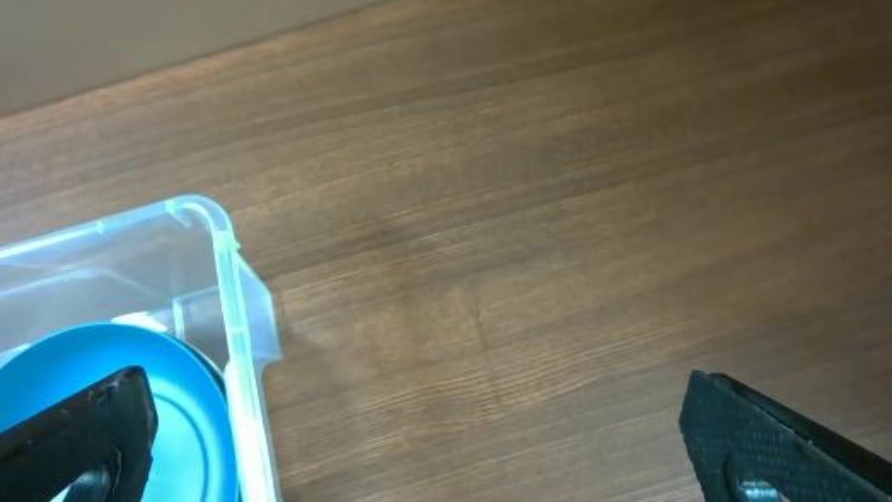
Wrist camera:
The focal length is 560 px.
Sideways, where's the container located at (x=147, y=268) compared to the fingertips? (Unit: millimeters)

Left: 193 mm

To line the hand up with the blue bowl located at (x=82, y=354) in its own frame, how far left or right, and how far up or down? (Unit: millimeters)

Left: 237 mm, down: 182 mm

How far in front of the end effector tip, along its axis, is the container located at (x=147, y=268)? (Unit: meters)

0.243 m

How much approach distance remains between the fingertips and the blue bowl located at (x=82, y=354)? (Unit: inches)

8.6 in

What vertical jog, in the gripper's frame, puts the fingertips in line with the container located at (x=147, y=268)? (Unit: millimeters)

Down: 129 mm

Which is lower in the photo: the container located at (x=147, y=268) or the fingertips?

The fingertips

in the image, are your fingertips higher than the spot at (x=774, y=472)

Yes

